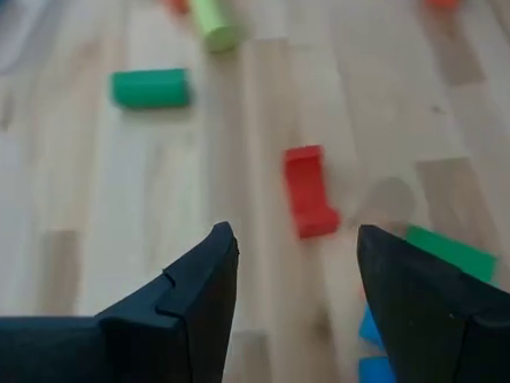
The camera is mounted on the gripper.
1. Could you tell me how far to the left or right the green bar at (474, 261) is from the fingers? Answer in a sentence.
To line the gripper up with the green bar at (474, 261), it needs to move 135 mm right.
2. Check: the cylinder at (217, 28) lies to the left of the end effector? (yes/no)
yes
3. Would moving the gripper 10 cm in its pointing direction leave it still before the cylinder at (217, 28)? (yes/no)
yes
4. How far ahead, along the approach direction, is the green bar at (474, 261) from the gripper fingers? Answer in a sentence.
Moving straight along its axis, the tool tip reaches the level of the green bar at (474, 261) after 123 mm.
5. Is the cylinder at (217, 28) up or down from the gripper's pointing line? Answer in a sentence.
In the gripper's frame, the vertical direction toward the cylinder at (217, 28) is up.
